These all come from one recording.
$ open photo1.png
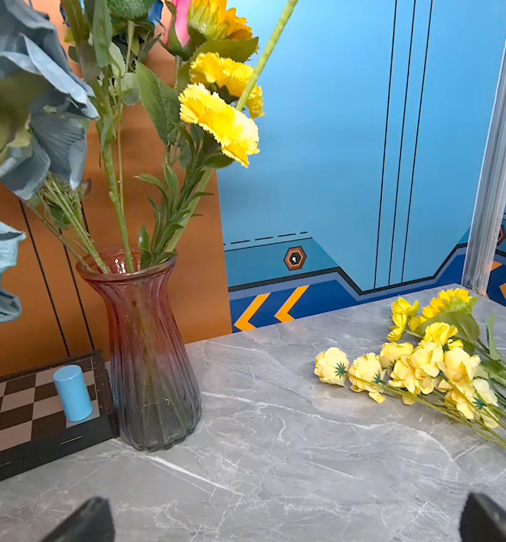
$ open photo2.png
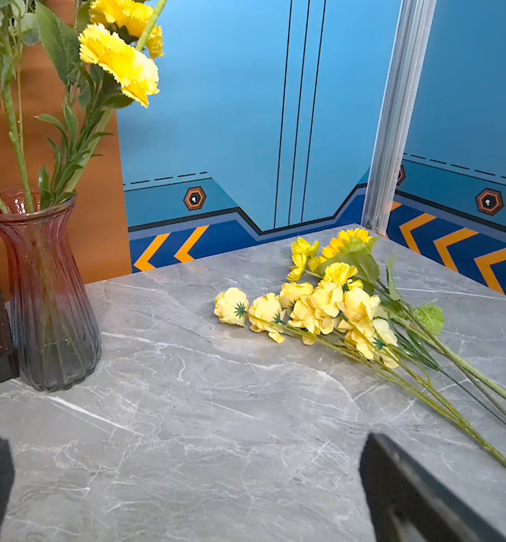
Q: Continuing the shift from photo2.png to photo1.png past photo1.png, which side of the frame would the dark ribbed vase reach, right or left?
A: Right
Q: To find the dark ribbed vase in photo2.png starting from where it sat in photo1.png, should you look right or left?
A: Left
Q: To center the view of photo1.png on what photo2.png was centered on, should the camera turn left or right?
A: Right
